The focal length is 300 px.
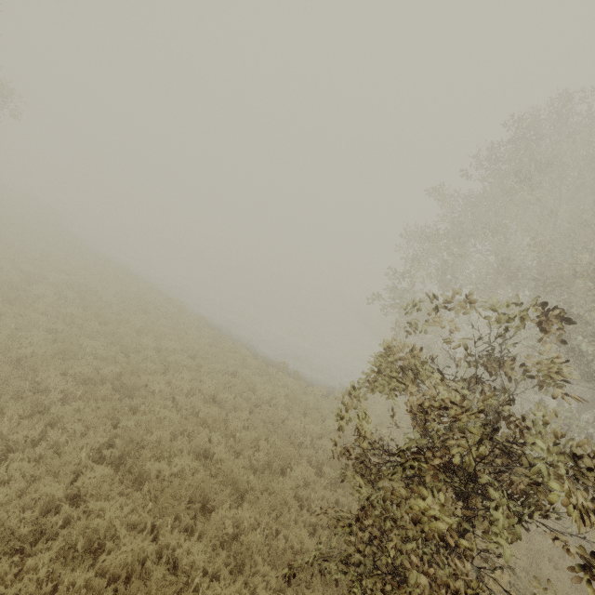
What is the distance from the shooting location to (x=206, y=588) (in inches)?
193

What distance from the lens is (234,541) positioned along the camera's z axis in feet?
17.9

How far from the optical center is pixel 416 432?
4191 millimetres

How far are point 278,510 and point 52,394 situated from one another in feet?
19.6

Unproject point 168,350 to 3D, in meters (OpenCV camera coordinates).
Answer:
(-5.11, 2.12, 11.81)

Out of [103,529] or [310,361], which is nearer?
[103,529]

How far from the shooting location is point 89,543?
4887mm

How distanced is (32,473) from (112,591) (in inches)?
99.7

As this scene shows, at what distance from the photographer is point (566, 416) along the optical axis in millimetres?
9156

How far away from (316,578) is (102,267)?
18.9 meters

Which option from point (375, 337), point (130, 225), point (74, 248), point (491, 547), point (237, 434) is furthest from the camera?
point (130, 225)

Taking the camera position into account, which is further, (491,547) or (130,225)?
(130,225)

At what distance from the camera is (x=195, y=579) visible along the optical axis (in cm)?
468

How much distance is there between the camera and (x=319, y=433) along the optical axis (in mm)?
10383

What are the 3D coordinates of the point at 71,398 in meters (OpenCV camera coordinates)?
(-5.73, 2.55, 7.53)

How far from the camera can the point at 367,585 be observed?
3.90 metres

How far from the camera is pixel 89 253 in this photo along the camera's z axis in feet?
67.8

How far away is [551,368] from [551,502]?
4.56 ft

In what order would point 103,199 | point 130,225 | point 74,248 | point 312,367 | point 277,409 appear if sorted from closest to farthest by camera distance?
point 277,409 < point 312,367 < point 74,248 < point 130,225 < point 103,199

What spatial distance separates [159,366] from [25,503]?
216 inches

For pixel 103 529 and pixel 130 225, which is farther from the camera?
pixel 130 225

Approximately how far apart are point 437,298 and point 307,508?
20.2ft
